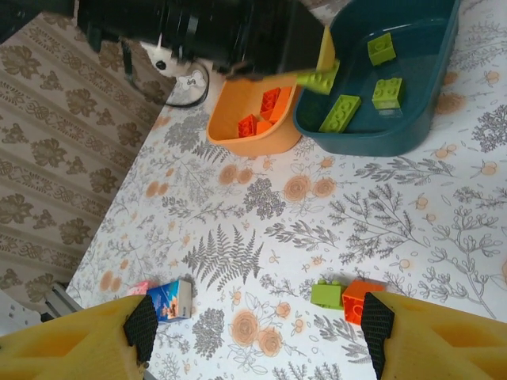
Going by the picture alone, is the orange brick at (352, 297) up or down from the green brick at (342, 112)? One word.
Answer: Down.
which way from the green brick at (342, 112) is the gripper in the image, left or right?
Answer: Left.
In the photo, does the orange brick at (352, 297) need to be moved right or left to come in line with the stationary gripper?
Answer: Left.
